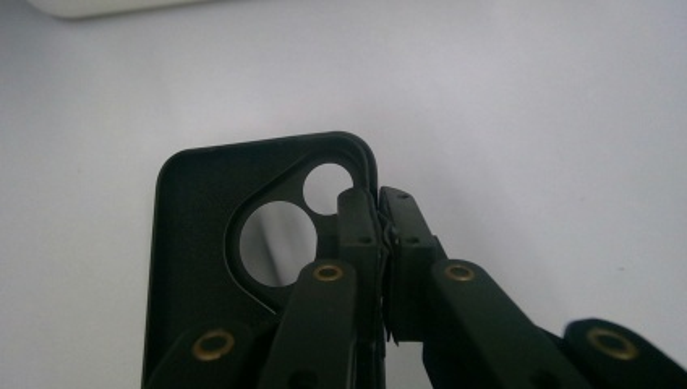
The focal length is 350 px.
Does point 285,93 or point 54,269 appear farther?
point 285,93

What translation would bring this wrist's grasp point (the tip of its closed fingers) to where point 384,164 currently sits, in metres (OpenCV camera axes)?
(0.011, -0.021, 0.057)

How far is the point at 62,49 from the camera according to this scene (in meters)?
0.171

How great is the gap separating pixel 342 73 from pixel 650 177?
170mm

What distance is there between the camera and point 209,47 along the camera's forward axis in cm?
18.0

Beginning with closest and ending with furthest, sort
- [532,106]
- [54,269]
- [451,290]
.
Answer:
1. [451,290]
2. [54,269]
3. [532,106]

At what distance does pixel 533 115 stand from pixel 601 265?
8.1 cm

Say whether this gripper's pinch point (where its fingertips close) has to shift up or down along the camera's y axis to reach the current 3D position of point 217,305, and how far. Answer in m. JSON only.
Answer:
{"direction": "down", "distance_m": 0.027}

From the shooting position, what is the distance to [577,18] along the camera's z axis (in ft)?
0.707

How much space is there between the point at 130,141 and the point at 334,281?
0.140 meters

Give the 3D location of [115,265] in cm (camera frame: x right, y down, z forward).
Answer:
(-9.2, 2.9, 14.2)

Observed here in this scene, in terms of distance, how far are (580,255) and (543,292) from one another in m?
0.028

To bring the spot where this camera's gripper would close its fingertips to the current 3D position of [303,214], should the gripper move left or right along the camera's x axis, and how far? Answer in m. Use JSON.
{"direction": "left", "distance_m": 0.026}

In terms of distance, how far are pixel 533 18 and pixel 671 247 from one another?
0.145m

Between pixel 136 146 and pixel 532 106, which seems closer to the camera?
pixel 136 146

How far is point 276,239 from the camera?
0.150 metres

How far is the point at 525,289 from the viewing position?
0.156m

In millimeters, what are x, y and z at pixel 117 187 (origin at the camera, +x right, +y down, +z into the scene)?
(-98, -3, 152)

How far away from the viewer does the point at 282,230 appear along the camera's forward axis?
0.152m

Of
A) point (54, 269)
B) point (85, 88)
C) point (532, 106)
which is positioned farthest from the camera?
point (532, 106)

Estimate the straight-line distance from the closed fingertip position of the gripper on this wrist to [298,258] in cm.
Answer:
5.1

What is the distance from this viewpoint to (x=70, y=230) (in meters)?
0.145

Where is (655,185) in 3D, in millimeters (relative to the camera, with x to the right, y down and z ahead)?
(162, -4, 181)

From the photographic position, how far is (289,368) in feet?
0.151

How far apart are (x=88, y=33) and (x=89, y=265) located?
0.118 meters

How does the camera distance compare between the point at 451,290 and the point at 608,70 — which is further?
the point at 608,70

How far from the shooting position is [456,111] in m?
0.184
